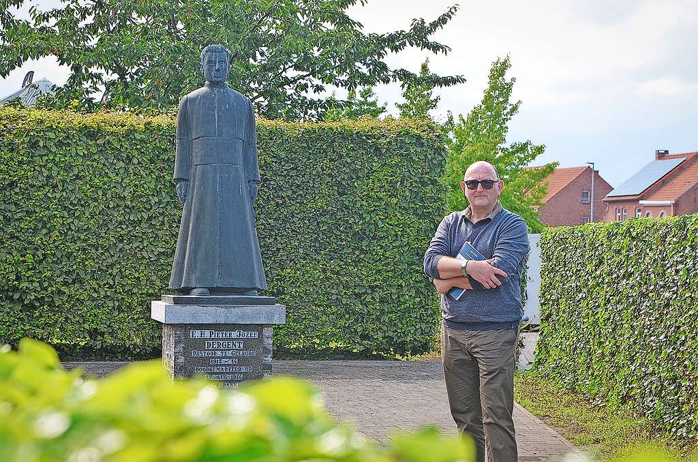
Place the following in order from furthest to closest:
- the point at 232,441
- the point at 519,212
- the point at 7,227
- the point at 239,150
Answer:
the point at 519,212
the point at 7,227
the point at 239,150
the point at 232,441

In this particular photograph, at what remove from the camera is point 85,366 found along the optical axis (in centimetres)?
1142

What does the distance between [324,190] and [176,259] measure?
419 centimetres

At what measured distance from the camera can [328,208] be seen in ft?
41.9

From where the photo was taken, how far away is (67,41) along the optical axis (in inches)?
683

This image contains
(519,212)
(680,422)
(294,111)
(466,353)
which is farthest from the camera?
(519,212)

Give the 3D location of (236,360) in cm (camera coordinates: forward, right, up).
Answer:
(822, -107, -123)

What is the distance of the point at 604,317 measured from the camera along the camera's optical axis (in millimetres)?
9078

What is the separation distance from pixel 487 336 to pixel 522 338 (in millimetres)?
7460

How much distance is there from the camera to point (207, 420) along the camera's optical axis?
942 mm

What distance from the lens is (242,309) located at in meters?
8.22

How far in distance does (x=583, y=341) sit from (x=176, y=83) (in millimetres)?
9738

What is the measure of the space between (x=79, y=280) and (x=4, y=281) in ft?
3.16

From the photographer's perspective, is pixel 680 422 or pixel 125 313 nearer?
pixel 680 422

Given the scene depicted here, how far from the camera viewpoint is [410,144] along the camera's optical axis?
13023mm

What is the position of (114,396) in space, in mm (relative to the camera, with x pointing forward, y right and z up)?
(1005, -273, -193)

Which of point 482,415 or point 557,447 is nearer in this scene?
point 482,415

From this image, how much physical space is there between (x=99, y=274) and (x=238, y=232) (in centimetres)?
401

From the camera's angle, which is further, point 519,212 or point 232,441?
point 519,212

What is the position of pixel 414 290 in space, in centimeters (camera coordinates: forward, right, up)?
(1299, 99, -90)

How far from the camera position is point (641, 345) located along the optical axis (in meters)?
8.19

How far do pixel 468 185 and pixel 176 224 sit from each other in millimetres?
7484

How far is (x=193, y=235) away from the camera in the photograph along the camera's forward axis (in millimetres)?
8758
